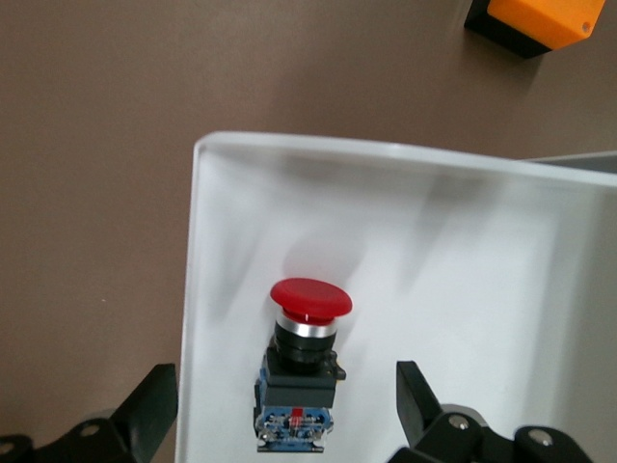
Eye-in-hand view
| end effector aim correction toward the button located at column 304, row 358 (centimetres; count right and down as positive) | [0.8, -0.3] |
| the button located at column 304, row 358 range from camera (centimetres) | 16.7 |
